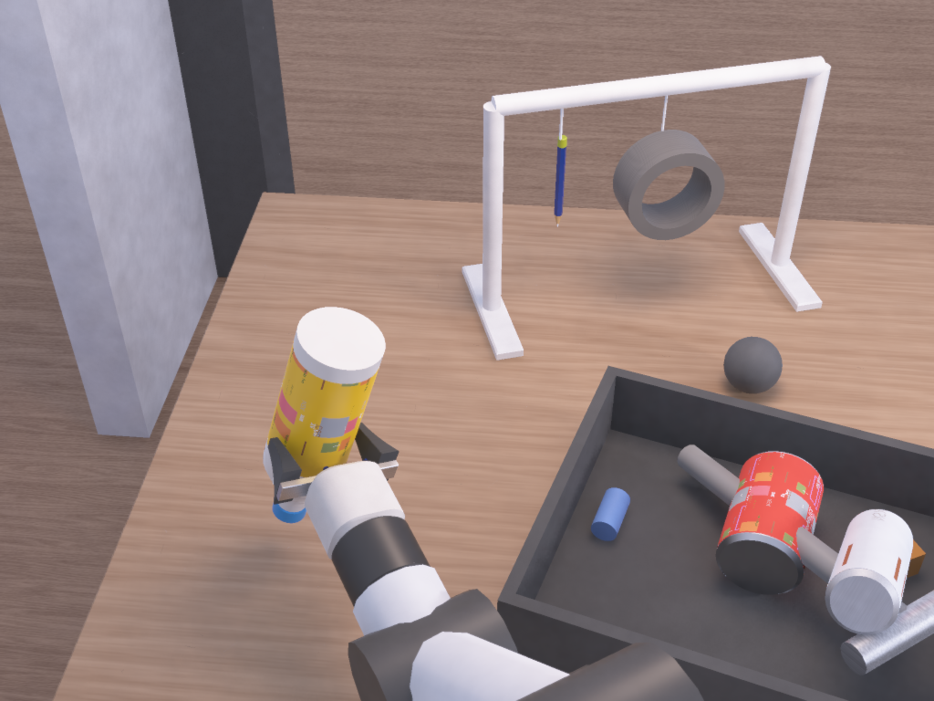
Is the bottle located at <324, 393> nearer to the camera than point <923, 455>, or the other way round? bottle located at <324, 393>
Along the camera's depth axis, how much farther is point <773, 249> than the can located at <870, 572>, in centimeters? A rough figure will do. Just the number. 49
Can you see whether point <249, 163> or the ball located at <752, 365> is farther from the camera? point <249, 163>
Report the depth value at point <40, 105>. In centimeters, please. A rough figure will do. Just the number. 166
